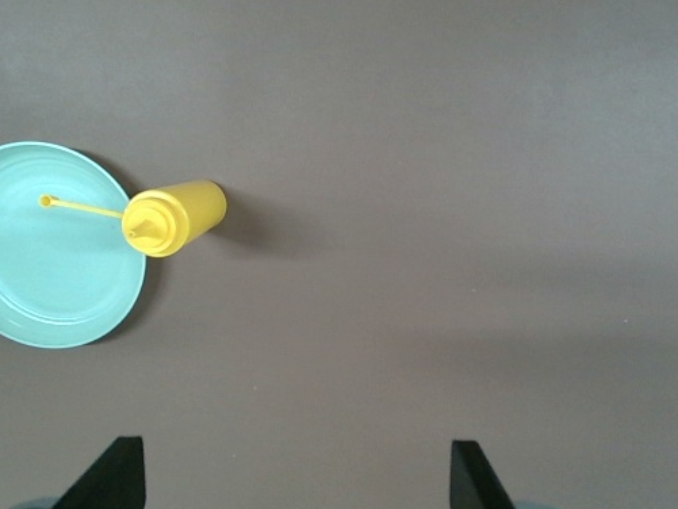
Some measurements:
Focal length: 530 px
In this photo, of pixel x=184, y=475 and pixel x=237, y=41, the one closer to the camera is pixel x=237, y=41.
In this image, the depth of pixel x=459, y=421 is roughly 54.2 cm.
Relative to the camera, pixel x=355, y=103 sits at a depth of 48.4 cm.
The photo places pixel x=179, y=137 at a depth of 49.2 cm.
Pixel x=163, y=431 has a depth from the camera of 54.8 cm.
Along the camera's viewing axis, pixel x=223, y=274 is 51.5 cm out.
